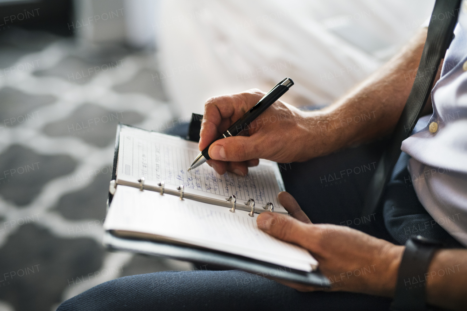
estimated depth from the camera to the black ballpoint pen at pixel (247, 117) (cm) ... 43.6
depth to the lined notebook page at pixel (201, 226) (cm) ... 36.7
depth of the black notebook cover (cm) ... 34.5
